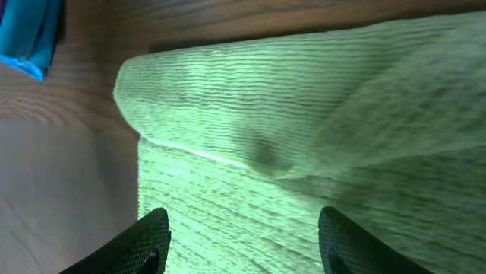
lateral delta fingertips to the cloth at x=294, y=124 Around 0.9 in to the right.
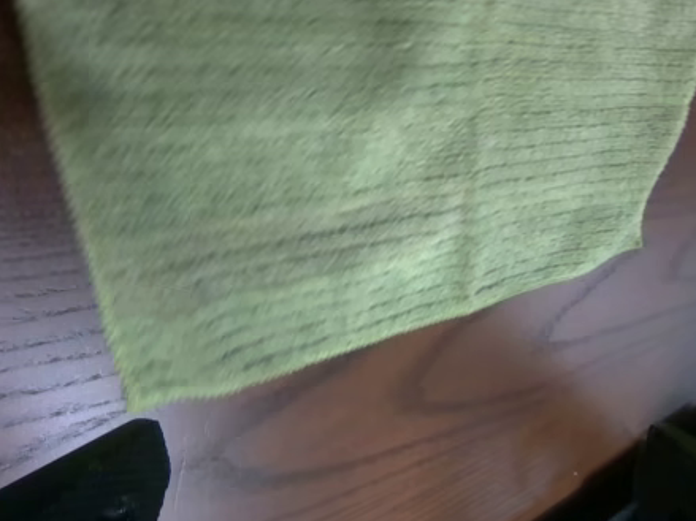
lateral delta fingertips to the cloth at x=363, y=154 Around 0.5 in to the left.
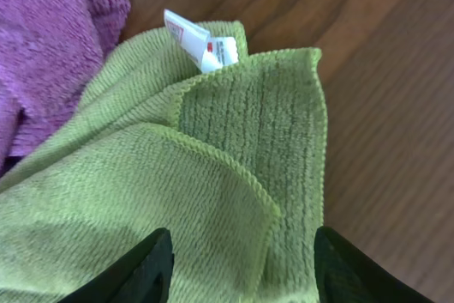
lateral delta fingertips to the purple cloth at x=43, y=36 Around 3.4 in to the left.
